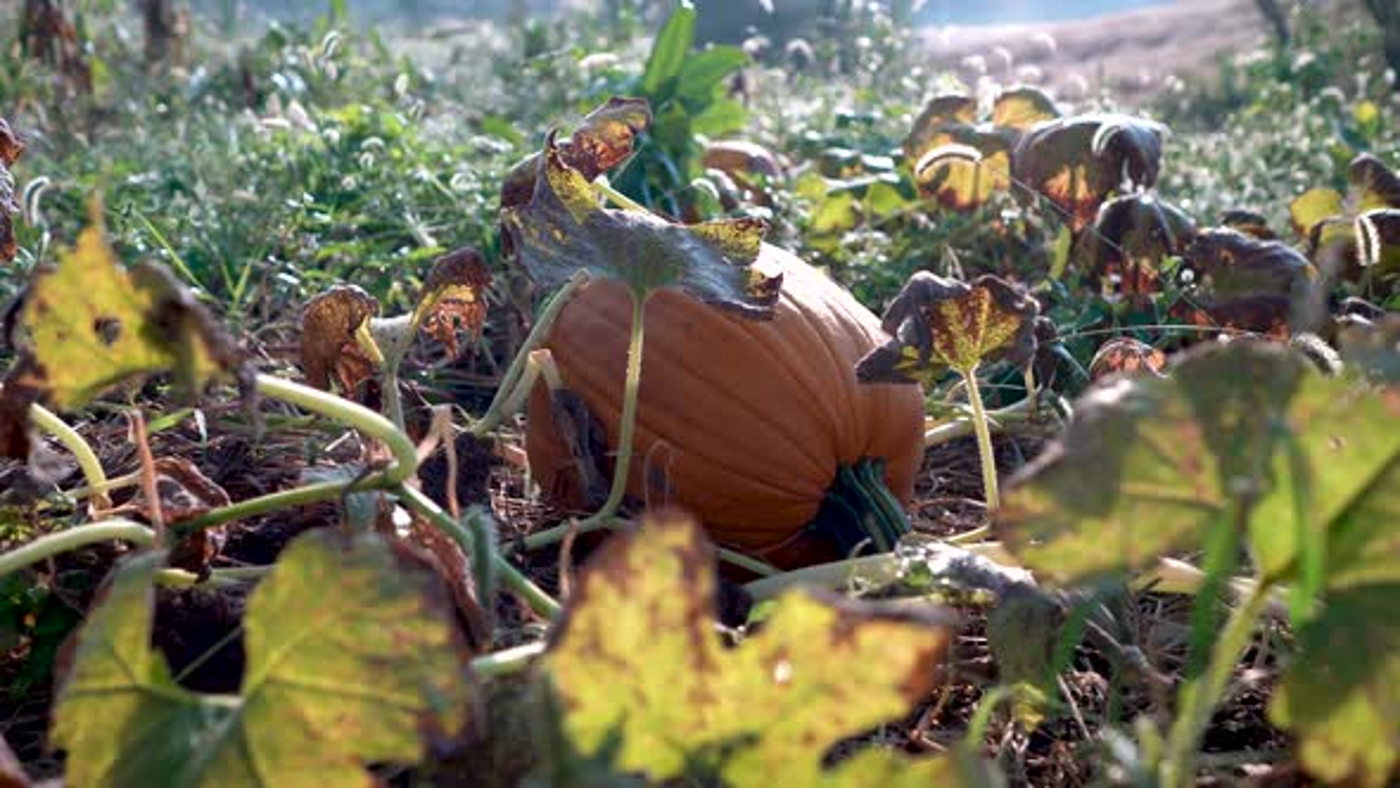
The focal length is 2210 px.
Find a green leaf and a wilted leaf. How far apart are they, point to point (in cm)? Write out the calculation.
Green leaf: pixel (1149, 466), depth ≈ 97.1 cm
Wilted leaf: pixel (634, 245), depth ≈ 130.4 cm
Difference in the image plane ≈ 26.5 cm
Depth difference = 130.4 - 97.1 = 33.3 cm
Distance = sqrt(difference in the image plane^2 + depth difference^2) = sqrt(26.5^2 + 33.3^2) = 42.6 cm
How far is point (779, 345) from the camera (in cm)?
145.3
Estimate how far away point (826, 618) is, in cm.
92.4
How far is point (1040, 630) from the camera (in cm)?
117.0
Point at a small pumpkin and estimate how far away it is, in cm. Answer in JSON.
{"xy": [743, 411], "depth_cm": 144.1}
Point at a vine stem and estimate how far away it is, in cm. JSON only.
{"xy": [371, 480], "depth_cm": 116.5}
